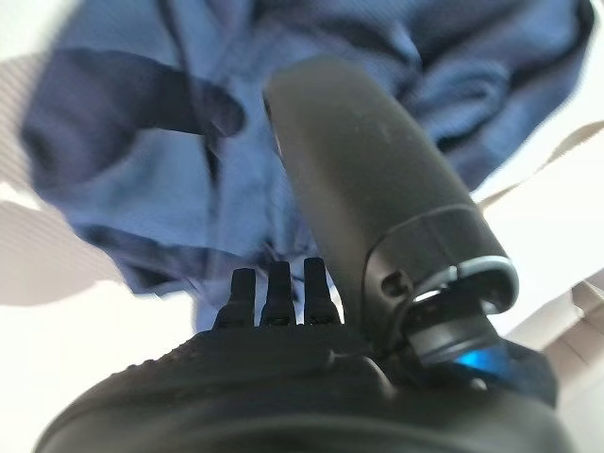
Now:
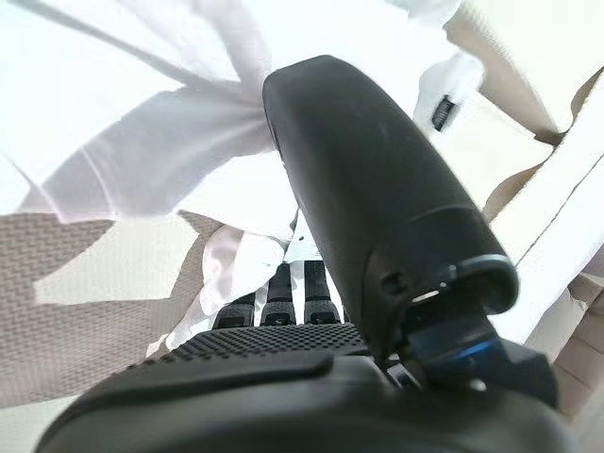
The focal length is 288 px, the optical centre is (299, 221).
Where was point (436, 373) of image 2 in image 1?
on the gripper
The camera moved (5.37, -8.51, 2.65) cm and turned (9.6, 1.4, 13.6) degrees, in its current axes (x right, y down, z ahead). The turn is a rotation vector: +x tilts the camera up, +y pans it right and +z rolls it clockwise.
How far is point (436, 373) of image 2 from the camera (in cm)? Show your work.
Match in image 1: it moves with the camera, so can't triangulate
Depth ≈ 4.9 cm
